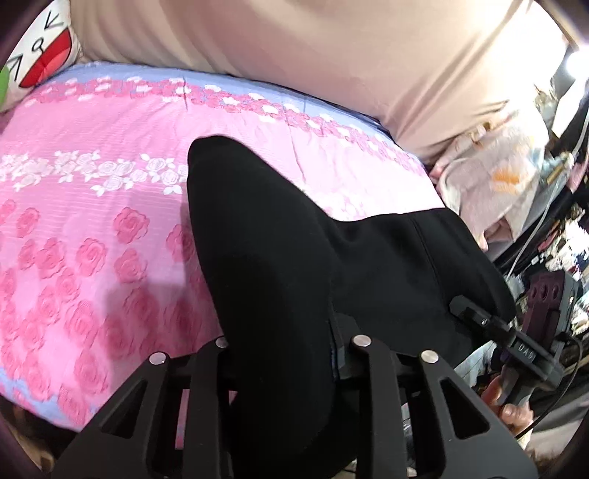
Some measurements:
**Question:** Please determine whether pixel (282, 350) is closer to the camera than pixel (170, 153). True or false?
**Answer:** true

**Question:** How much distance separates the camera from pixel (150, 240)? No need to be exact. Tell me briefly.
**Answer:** The depth is 169 mm.

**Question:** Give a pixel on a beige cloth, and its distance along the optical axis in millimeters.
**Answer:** (295, 44), 342 mm

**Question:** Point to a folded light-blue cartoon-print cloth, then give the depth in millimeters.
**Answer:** I don't see the folded light-blue cartoon-print cloth anywhere in the frame.

